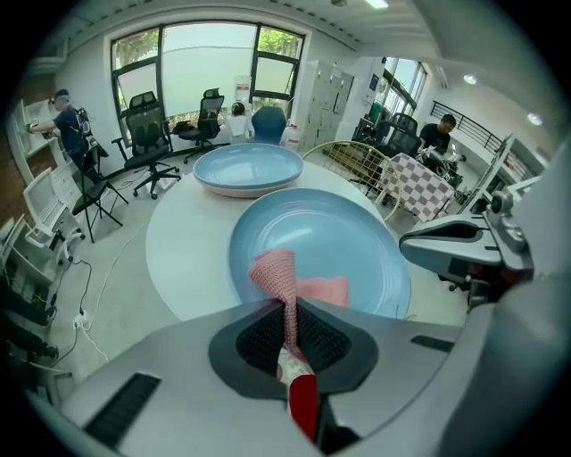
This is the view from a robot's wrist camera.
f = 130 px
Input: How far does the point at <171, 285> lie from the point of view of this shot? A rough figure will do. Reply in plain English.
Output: It's 13cm away.
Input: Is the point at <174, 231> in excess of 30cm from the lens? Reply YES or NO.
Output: NO
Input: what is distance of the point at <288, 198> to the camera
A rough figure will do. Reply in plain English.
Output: I'd say 23cm.
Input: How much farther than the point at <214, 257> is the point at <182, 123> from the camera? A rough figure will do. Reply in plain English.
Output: 137cm behind.
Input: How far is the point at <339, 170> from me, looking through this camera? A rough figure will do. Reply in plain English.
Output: Roughly 221cm from the viewpoint.
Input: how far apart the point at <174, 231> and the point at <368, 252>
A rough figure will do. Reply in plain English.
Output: About 32cm, straight-line.
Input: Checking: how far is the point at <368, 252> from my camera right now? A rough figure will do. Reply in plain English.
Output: 21cm.
